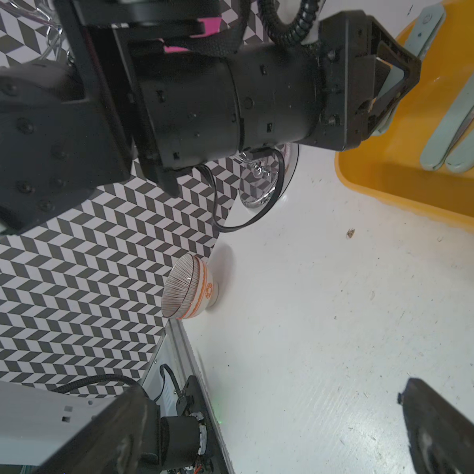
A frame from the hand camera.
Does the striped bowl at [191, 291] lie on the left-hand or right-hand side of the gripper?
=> Left
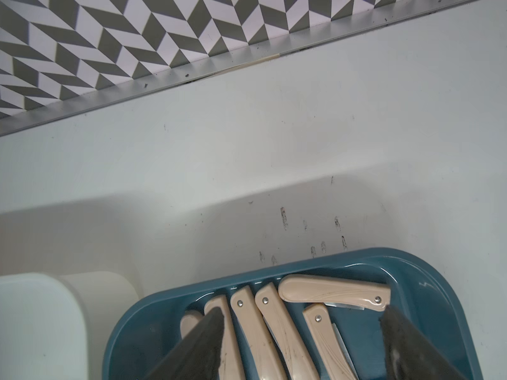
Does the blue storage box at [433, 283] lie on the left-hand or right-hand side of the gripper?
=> Right
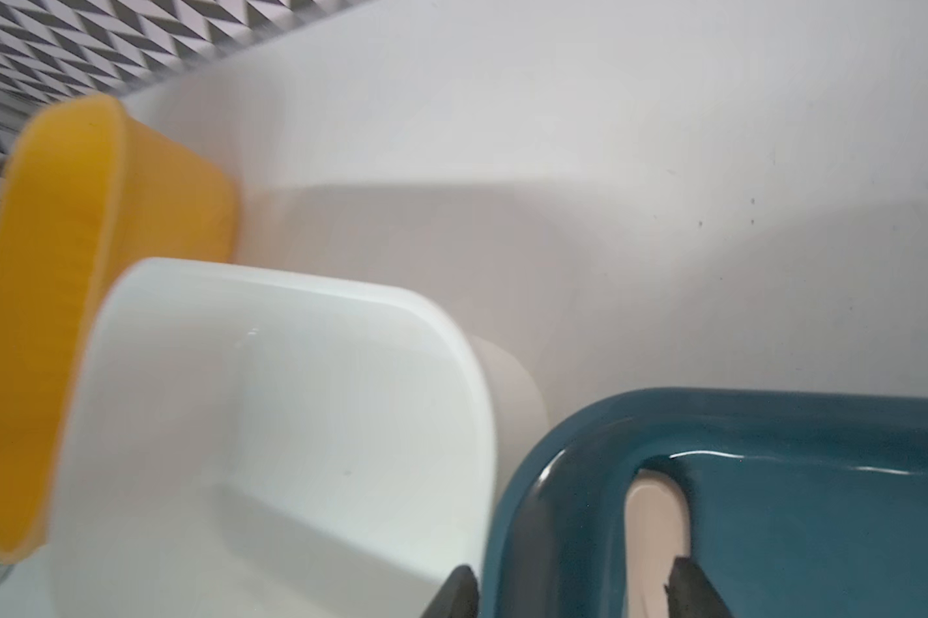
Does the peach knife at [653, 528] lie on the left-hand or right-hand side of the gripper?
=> Right
